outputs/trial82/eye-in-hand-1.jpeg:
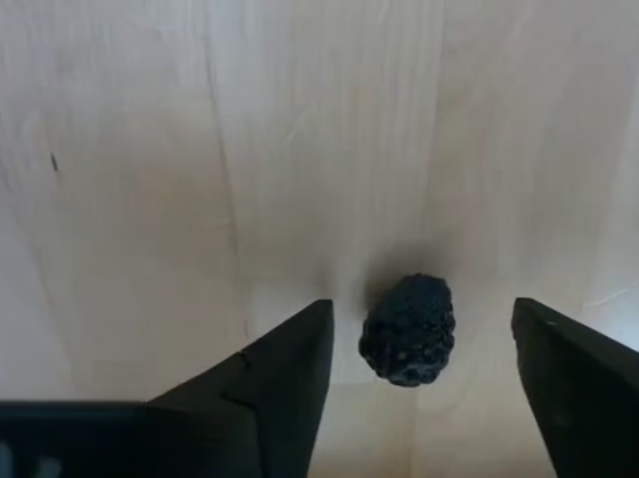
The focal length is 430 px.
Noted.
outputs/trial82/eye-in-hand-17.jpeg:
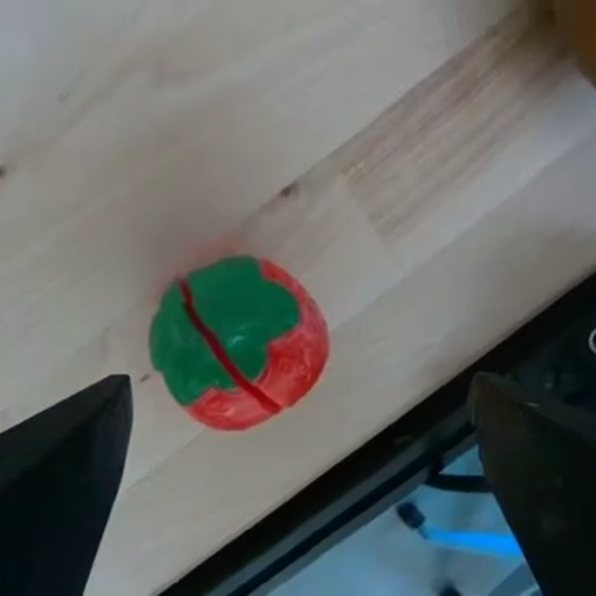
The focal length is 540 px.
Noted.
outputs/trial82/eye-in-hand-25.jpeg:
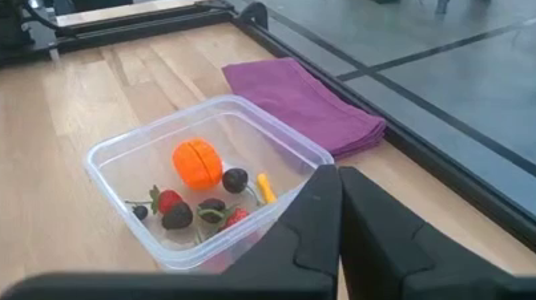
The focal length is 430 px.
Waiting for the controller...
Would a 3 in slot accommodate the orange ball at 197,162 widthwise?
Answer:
yes
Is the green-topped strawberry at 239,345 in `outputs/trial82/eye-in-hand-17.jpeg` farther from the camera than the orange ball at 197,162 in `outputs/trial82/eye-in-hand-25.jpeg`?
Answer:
no
